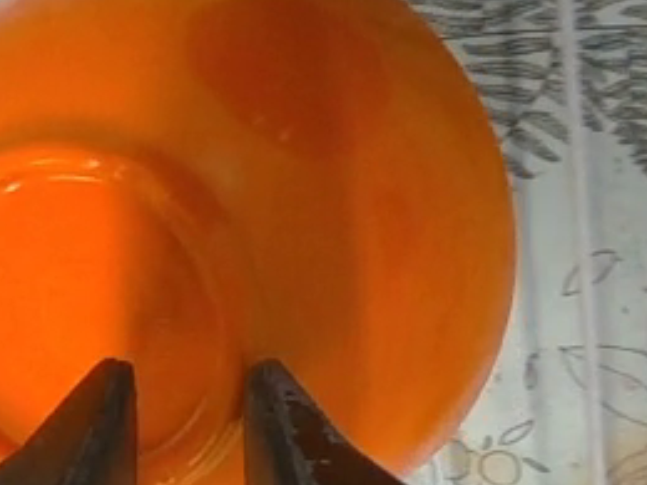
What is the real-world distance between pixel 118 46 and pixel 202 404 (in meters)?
0.053

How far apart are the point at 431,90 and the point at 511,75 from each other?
46mm

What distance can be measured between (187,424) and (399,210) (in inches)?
1.73

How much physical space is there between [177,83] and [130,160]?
13 millimetres

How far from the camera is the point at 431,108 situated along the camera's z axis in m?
0.169

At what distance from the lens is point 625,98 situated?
0.682ft

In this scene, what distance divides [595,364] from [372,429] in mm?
74

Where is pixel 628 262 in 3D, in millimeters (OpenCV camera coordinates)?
(57, 4, 215)

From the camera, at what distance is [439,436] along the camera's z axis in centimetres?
17.8

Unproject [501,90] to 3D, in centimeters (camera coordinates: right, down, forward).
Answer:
(3.3, -2.9, 21.3)

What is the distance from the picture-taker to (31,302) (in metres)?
0.157

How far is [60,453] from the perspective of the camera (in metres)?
0.102

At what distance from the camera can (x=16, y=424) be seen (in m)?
0.163

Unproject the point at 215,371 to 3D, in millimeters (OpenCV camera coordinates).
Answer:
(-16, 18, 151)

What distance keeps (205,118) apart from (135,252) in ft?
0.070

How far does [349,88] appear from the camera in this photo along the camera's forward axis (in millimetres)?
159

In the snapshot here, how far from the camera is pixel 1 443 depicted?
16.3cm

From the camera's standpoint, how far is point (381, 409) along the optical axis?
0.538 ft
